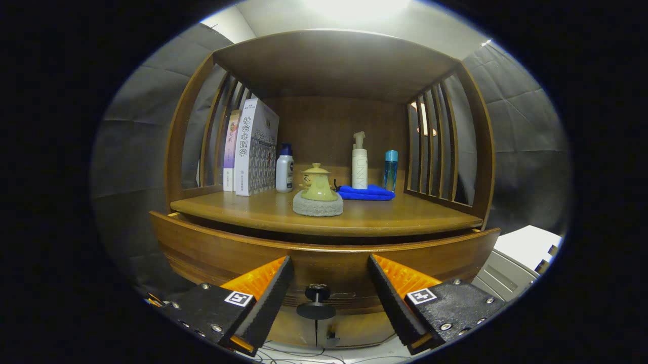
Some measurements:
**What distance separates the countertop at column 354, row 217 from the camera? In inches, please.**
9.0

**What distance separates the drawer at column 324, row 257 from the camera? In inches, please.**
5.7

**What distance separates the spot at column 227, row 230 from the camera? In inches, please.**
7.2

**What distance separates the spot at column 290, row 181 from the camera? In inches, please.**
16.0

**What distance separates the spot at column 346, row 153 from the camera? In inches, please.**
20.2

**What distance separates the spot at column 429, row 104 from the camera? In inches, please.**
13.4

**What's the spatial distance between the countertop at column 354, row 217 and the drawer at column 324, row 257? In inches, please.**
3.8

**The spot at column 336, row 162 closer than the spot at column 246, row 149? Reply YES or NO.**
NO

